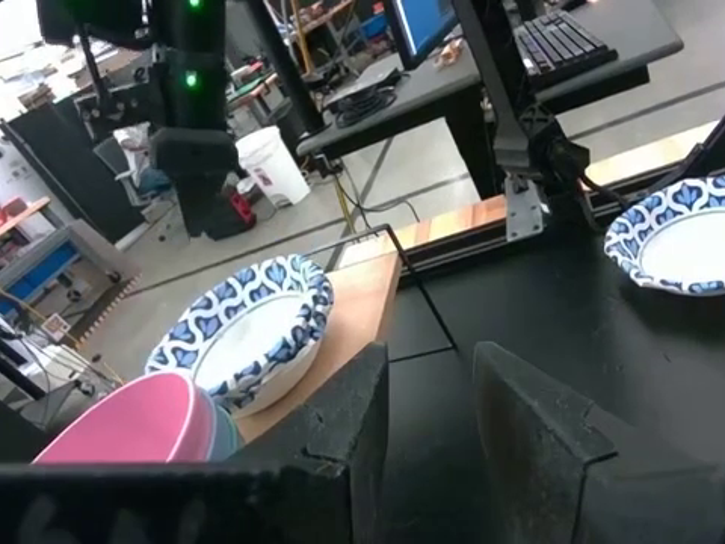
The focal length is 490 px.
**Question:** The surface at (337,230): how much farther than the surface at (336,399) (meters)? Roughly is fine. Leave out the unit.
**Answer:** 3.14

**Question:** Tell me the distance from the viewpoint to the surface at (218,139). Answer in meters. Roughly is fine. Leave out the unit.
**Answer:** 0.37

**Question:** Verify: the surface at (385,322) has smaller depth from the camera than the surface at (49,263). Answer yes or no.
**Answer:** Yes.

